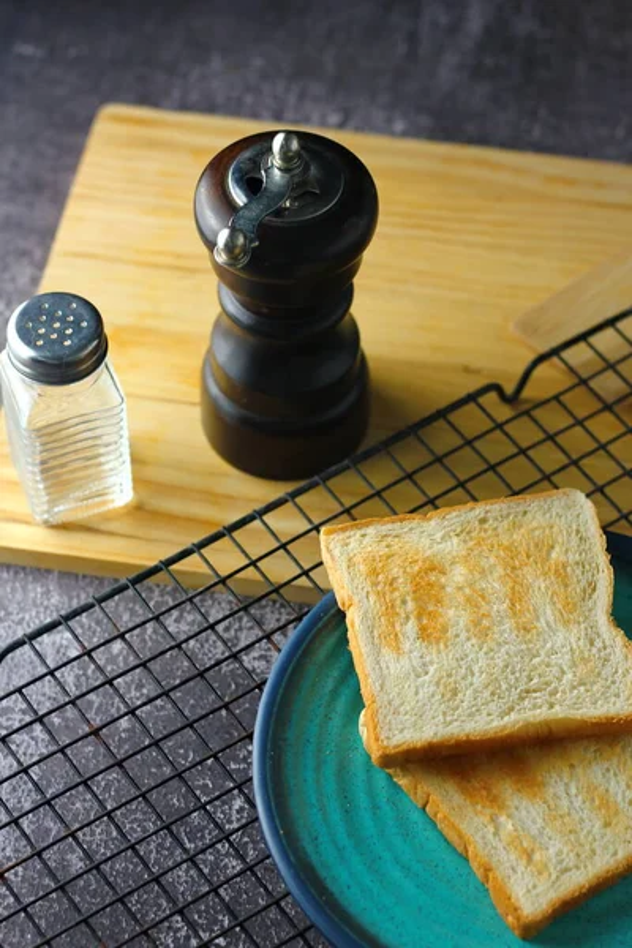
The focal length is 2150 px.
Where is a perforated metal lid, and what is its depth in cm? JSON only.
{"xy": [56, 338], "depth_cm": 80.0}
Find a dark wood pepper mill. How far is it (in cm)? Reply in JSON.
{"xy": [286, 302], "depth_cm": 79.9}
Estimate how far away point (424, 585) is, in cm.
77.1
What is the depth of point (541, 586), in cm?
77.4
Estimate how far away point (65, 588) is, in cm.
87.1
